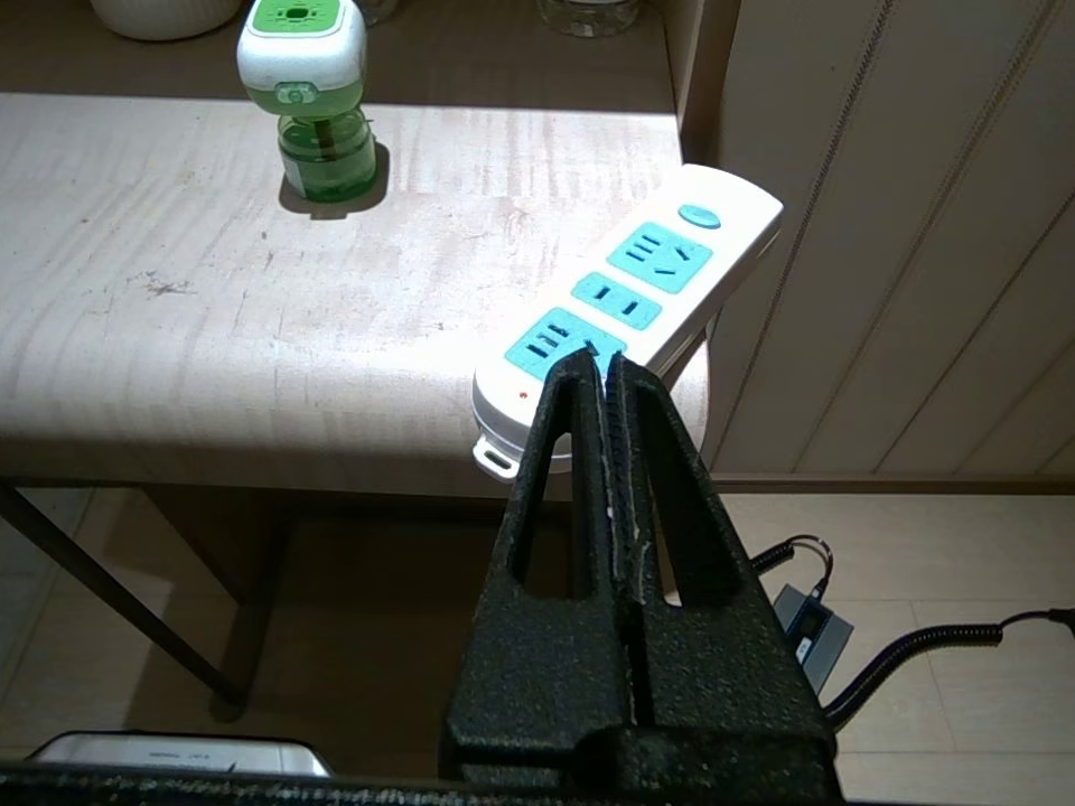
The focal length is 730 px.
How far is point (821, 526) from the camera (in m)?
1.08
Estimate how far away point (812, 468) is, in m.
1.08
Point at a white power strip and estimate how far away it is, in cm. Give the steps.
Location: (627, 303)
Edge pixels: (570, 265), (662, 372)
Span in the image = sqrt((662 - 570)^2 + (372 - 265)^2) = 141 px
Physical span ≈ 5.6 cm
Depth = focal length * physical span / span in the image = 730 * 5.6 / 141 = 29.0 cm
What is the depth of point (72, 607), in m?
0.98
